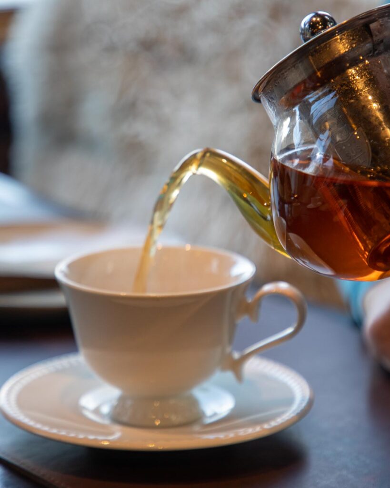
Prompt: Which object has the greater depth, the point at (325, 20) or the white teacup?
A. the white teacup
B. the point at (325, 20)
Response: A

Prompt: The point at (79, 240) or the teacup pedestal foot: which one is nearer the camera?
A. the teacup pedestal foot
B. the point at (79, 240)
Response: A

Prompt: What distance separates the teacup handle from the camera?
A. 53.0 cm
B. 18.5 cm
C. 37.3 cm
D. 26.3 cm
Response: A

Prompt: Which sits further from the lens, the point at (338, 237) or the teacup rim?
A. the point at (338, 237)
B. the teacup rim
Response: B

